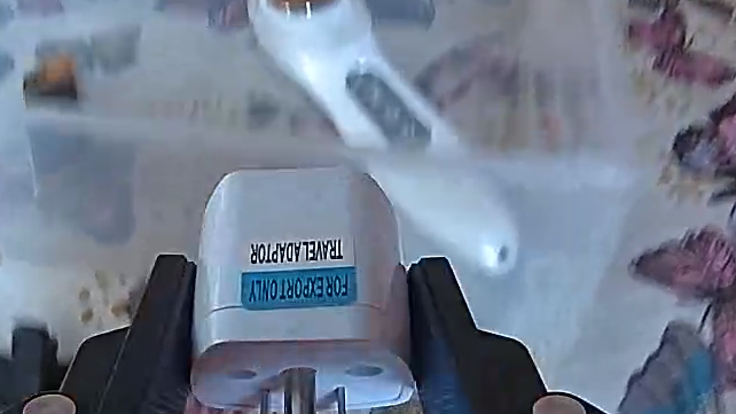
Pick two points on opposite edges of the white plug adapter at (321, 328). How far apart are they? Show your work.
True span ≈ 3.0 cm
Edge pixels: (194, 330), (408, 327)
Span in pixels = √((408 − 194)² + (330 − 327)²) = 214 px
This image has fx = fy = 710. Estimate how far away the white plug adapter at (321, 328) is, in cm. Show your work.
Distance from the camera = focal length × true span ÷ span in pixels = 710 × 3.0 ÷ 214 = 10.0 cm
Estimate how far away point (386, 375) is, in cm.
9.6
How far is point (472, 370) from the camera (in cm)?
8.4
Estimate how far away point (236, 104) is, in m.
0.28
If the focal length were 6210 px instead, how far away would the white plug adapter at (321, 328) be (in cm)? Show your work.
Distance from the camera = focal length × true span ÷ span in pixels = 6210 × 3.0 ÷ 214 = 87.1 cm
